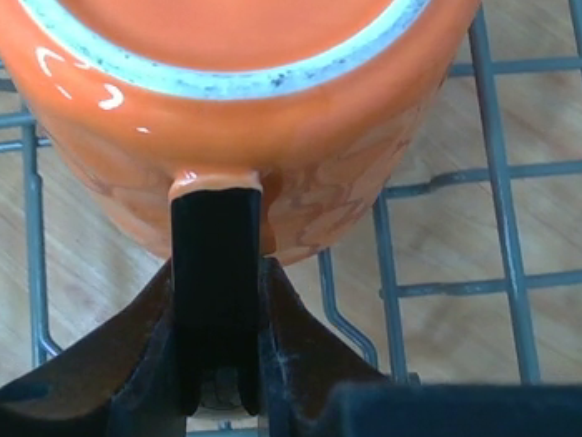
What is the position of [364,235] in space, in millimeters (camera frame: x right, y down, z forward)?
(25, 6, 224)

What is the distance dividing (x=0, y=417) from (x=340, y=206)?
86 mm

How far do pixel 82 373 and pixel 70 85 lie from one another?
1.46 inches

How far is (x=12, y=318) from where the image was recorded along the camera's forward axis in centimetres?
23.3

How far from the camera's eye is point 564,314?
0.711ft

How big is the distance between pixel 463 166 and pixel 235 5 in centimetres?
15.2

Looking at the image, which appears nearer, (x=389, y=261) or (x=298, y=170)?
(x=298, y=170)

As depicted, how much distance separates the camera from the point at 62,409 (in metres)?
0.07

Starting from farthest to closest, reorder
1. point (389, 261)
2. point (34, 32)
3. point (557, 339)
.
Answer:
point (557, 339) > point (389, 261) > point (34, 32)

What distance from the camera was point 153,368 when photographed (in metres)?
0.08

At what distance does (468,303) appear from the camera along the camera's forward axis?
0.22 metres

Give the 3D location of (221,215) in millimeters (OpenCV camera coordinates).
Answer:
(-10, -1, 93)

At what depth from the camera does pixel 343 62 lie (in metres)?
0.09

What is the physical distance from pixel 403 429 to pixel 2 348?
23.1 centimetres

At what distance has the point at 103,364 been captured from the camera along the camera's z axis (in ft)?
0.28

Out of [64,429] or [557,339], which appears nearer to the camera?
[64,429]

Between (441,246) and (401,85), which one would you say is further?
(441,246)

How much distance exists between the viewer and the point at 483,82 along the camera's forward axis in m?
0.15

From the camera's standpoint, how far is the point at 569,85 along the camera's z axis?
222 mm

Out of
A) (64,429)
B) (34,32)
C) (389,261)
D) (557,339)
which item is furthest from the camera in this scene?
(557,339)

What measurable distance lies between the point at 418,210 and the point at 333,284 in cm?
4.1

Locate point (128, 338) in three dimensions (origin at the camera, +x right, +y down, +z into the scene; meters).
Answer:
(-0.024, 0.018, 0.095)

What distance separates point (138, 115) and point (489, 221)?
0.536ft
